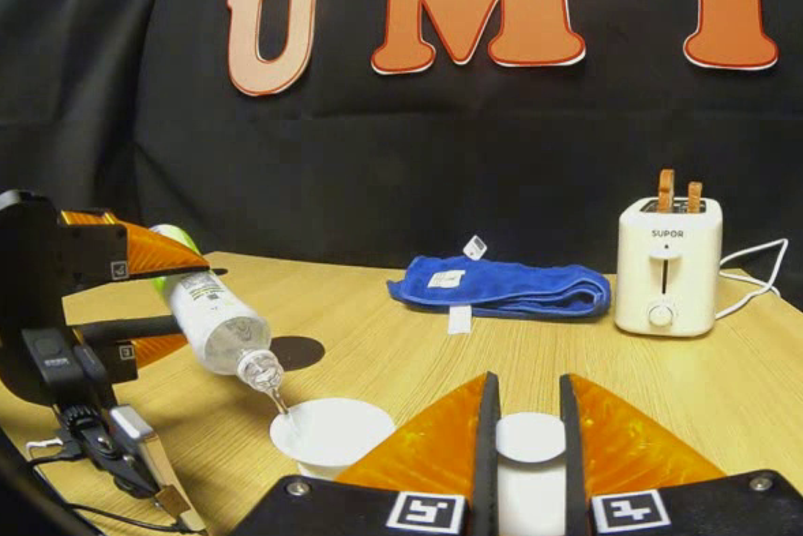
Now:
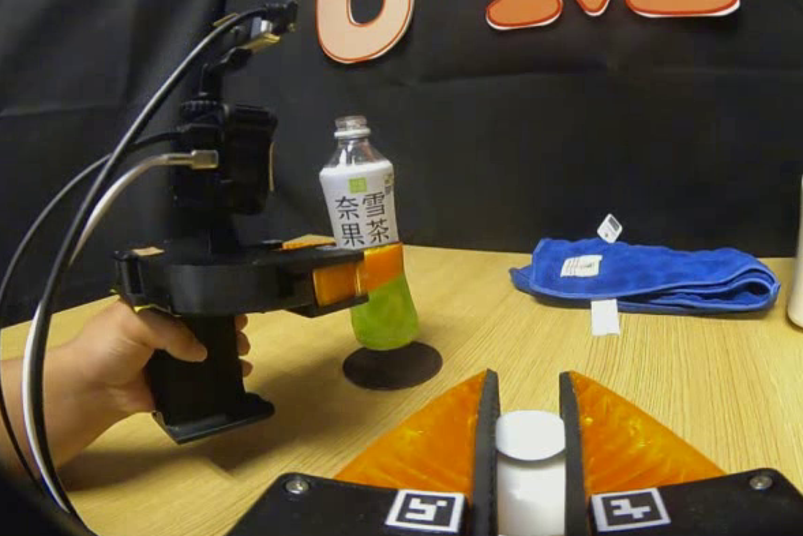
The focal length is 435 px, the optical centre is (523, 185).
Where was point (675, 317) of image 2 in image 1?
[518, 321]
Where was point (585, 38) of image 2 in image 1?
[453, 83]
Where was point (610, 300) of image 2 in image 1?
[465, 306]
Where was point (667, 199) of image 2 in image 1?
[520, 222]
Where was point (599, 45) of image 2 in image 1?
[464, 89]
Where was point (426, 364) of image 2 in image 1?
[312, 355]
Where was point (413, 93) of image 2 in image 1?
[307, 125]
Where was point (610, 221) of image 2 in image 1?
[475, 242]
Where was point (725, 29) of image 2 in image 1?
[573, 75]
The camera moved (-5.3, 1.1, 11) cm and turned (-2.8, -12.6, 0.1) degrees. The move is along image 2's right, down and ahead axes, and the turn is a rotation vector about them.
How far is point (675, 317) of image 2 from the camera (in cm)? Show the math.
In image 1: (518, 321)
Lens distortion: too large to triangulate
Depth by eye ≈ 44.7 cm
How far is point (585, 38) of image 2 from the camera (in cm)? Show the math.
In image 1: (453, 83)
Lens distortion: too large to triangulate
Depth by eye ≈ 58.5 cm
